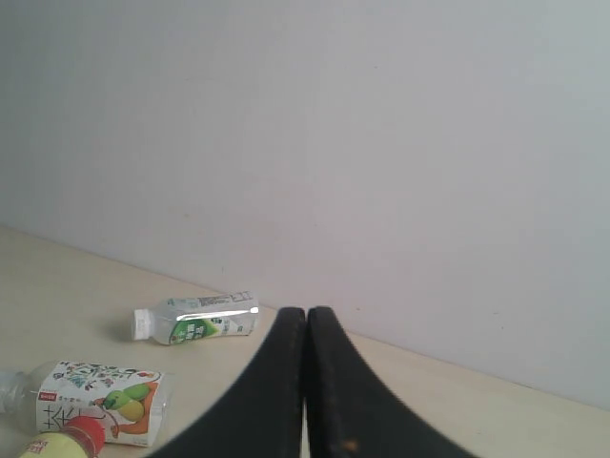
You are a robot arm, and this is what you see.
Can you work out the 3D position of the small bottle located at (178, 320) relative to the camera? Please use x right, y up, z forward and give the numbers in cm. (-16.9, -14.8, 63.8)
